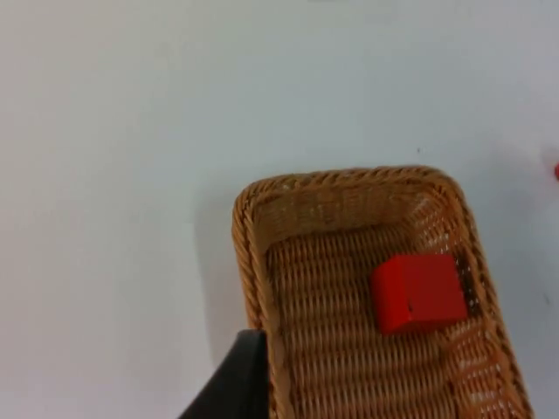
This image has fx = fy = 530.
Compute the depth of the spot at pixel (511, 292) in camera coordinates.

Approximately 483 mm.

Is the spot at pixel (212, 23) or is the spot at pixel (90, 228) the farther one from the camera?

The spot at pixel (212, 23).

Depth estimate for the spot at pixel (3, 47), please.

Approximately 496 mm.

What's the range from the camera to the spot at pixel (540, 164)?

Approximately 546 mm.

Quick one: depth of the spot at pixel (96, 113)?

Approximately 484 mm.

